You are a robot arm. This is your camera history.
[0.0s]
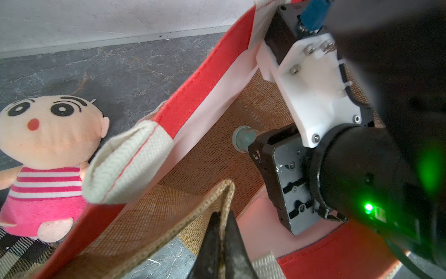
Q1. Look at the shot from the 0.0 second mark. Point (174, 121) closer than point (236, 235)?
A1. No.

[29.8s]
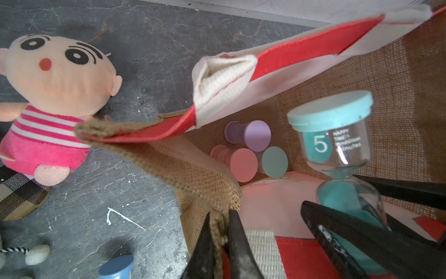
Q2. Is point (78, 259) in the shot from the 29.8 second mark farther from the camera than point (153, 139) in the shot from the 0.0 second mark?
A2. Yes.

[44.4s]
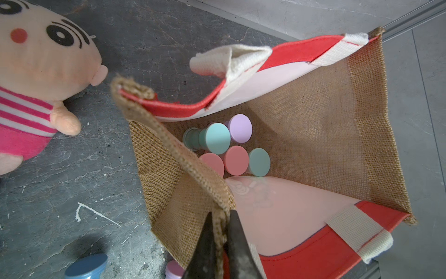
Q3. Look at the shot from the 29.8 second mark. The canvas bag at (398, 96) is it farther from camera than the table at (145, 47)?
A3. No.

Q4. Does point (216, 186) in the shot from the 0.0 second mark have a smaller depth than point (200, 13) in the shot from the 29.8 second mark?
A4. Yes.

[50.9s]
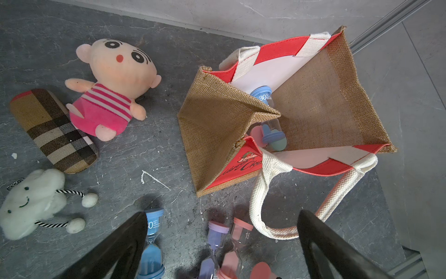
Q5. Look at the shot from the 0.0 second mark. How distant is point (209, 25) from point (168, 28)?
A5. Roughly 10.9 centimeters.

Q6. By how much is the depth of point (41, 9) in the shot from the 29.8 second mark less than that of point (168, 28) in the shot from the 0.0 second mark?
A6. 10.8 centimeters.

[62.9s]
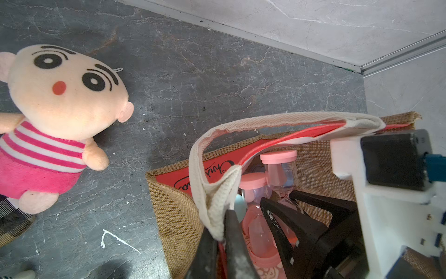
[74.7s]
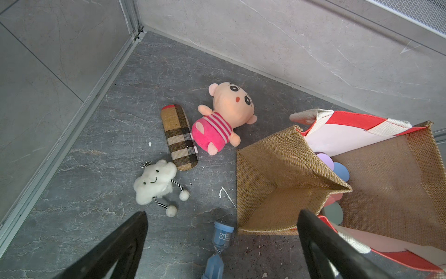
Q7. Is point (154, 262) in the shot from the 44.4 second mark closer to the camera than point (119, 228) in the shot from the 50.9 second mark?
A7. No.

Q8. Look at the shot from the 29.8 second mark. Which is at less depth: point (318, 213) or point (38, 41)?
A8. Point (318, 213).

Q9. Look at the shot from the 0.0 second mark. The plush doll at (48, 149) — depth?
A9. Roughly 19.5 centimeters.

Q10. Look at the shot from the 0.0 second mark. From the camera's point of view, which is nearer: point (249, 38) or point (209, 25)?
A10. Point (249, 38).

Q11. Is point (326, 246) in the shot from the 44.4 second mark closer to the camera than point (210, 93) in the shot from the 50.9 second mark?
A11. Yes.

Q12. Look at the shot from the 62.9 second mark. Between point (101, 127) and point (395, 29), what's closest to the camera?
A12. Point (101, 127).

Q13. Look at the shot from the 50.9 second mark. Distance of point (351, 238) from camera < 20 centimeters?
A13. No.

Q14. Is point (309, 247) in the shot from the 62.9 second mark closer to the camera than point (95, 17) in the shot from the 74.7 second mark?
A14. Yes.

